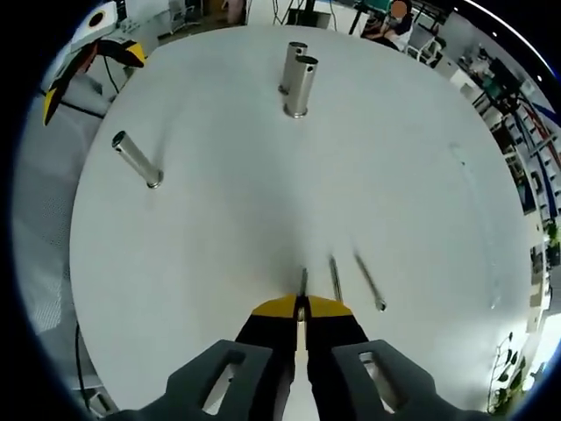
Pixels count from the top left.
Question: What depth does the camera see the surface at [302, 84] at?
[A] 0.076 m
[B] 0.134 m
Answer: B

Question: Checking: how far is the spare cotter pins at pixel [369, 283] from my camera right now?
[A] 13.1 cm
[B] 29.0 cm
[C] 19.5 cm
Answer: A

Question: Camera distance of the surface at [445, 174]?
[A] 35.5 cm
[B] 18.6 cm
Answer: B

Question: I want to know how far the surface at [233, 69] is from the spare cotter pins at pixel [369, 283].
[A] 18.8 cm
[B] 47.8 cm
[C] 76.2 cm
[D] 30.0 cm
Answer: D

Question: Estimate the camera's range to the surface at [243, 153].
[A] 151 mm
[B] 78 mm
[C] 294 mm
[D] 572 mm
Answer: A

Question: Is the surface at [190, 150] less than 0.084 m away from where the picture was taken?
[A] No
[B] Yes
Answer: A

